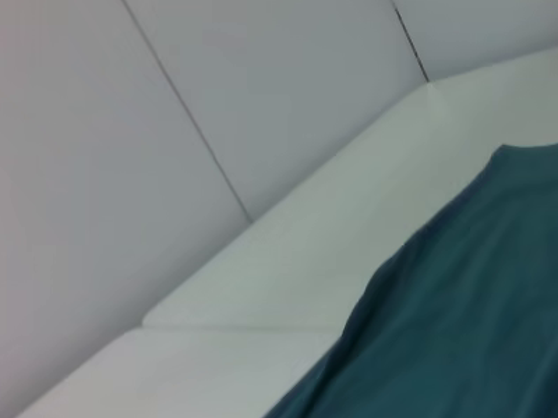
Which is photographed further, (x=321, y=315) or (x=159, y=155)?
(x=159, y=155)

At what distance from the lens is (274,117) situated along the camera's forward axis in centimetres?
111.0

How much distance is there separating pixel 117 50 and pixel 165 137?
111 millimetres

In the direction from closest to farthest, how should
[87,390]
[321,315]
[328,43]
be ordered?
[321,315] → [87,390] → [328,43]

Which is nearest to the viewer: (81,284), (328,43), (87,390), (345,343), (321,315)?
(345,343)

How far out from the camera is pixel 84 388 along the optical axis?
2.789 ft

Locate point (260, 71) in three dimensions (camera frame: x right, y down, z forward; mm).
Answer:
(-24, -177, 1098)

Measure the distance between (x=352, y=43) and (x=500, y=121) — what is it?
326 mm

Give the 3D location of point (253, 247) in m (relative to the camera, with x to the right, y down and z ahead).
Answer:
(-0.030, 0.044, 0.980)

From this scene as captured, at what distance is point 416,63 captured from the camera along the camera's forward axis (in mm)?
1261

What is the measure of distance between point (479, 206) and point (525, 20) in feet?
1.502

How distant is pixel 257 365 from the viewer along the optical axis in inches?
27.09

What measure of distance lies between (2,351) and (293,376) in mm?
405

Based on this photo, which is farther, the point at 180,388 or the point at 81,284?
the point at 81,284

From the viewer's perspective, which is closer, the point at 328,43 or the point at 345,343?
the point at 345,343

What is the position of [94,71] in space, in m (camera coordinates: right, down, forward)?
(-0.204, -0.153, 0.969)

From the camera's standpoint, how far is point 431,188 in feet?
2.788

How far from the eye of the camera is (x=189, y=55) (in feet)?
3.404

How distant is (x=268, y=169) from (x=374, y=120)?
0.204 m

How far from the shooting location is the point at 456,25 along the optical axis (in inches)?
46.26

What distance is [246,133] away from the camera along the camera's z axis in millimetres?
1085

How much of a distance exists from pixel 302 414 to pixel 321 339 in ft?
0.373

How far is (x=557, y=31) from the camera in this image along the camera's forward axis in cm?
107.1
